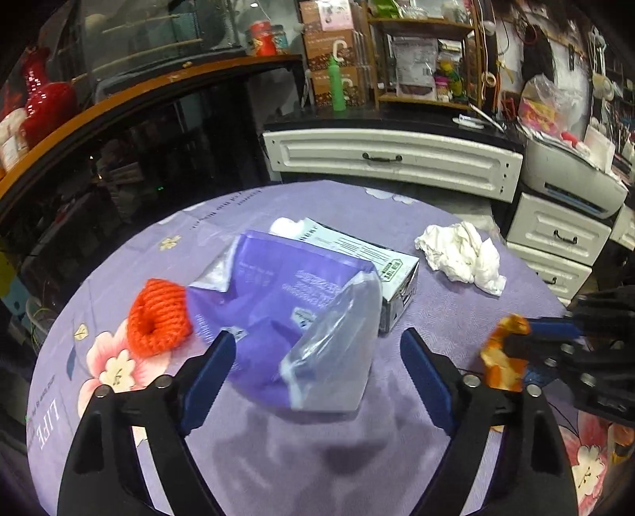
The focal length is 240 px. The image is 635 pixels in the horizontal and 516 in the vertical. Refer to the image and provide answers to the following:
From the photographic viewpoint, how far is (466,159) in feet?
1.65

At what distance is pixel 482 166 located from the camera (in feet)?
1.61

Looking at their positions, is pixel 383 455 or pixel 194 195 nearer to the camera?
pixel 383 455

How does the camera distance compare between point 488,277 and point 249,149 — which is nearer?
point 488,277

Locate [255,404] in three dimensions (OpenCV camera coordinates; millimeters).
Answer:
(-45, 99, 151)

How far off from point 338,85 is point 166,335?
81.1 cm

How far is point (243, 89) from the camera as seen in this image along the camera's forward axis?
1.00m

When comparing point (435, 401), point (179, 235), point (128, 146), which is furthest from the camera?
point (128, 146)

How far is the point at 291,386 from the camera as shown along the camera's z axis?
100 millimetres

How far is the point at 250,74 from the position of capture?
903 millimetres

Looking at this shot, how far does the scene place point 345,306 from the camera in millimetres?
116

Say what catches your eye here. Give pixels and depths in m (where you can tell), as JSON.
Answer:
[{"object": "floppy purple plastic bag", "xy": [286, 302]}, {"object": "dark glass counter", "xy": [179, 139]}, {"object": "printer", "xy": [568, 179]}, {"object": "purple flowered cloth", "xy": [278, 457], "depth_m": 0.122}]

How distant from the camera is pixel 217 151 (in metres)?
1.25

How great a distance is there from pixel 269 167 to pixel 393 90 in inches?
31.95

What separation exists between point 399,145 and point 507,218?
1.291 ft

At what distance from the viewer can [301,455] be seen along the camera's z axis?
0.12 meters

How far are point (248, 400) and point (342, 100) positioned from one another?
835 mm

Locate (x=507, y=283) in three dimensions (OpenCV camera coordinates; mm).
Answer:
(184, 17, 184)
